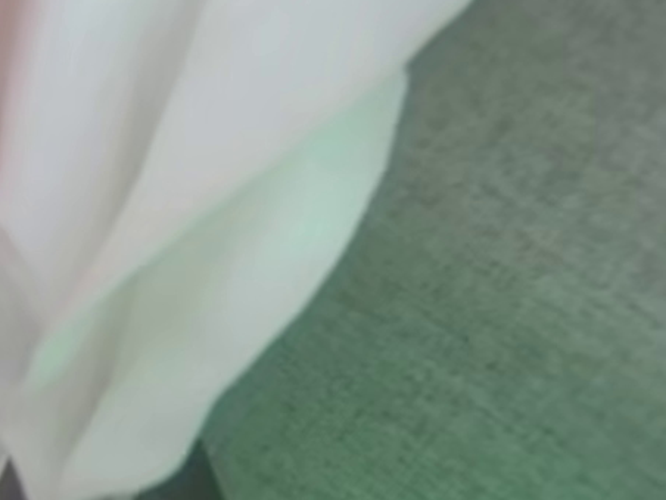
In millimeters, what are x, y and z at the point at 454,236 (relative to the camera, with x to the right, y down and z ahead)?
(15, -2, 108)

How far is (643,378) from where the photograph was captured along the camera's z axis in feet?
0.37

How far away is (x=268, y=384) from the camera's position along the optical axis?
108 mm

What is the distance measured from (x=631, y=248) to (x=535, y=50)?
0.093 feet

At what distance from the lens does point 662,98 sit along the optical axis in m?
0.11

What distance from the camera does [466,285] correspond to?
0.358ft

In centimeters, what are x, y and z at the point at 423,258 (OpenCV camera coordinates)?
(1.1, 0.1, 10.8)

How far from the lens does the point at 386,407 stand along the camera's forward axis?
110 mm

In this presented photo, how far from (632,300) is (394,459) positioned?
37 mm

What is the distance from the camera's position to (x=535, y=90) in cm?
10.7

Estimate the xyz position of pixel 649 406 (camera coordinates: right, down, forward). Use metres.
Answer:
(0.039, 0.020, 0.114)

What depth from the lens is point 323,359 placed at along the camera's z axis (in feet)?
0.35

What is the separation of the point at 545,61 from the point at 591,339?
0.122 feet

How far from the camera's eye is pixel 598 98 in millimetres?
109

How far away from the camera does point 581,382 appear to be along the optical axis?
0.11 meters
